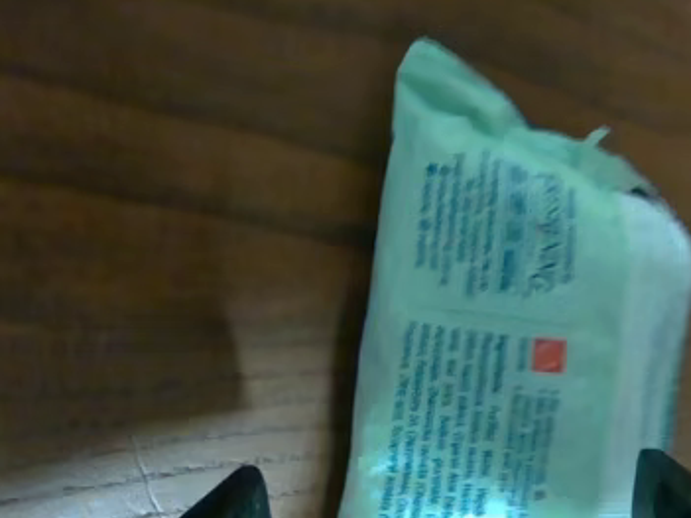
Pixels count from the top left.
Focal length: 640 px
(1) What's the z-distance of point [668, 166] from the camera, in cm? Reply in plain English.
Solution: The photo places point [668, 166] at a depth of 14.9 centimetres.
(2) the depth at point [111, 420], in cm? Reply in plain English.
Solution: In camera coordinates, point [111, 420] has a depth of 10.9 centimetres.
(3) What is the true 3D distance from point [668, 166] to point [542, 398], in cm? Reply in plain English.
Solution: The direct distance between point [668, 166] and point [542, 398] works out to 8.2 centimetres.
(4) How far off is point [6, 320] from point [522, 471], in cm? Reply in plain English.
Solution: From point [522, 471] to point [6, 320] it is 8.3 centimetres.
